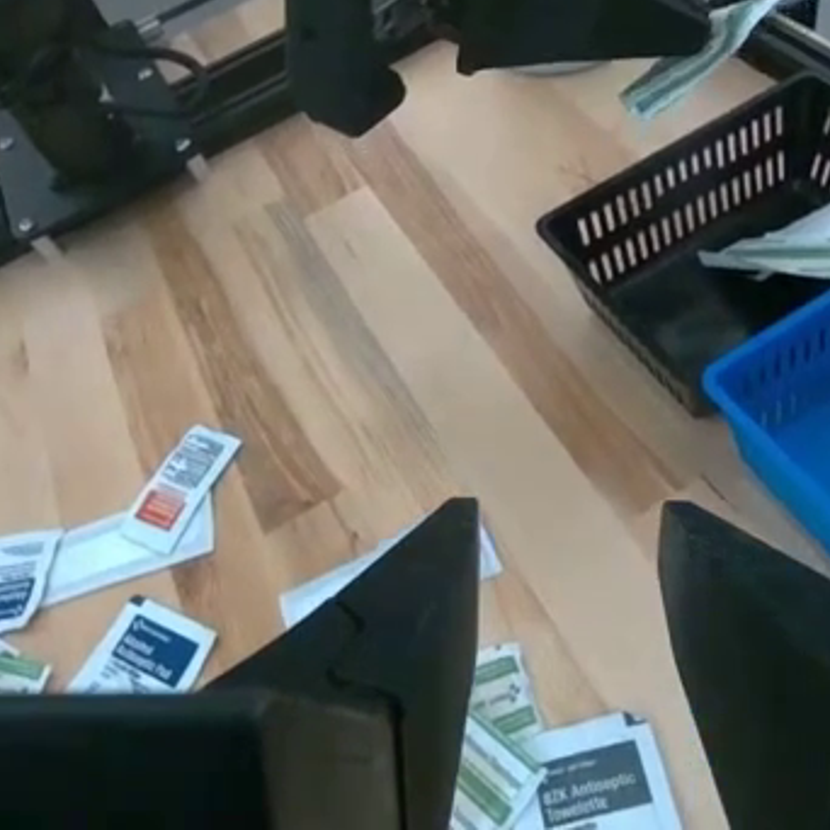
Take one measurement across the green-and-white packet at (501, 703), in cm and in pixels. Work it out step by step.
Real size ~ 3.3 cm
Edge pixels: (486, 648), (512, 739)
Size in pixels = sqrt((512 - 486)**2 + (739 - 648)**2) = 95 px
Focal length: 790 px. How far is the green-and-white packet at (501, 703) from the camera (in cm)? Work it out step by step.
Depth = focal length * real size / size in pixels = 790 * 3.3 / 95 = 27.4 cm
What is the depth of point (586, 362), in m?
0.363
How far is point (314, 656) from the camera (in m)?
0.063
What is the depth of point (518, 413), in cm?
35.4
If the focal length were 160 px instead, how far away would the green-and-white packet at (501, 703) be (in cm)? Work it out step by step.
Depth = focal length * real size / size in pixels = 160 * 3.3 / 95 = 5.6 cm
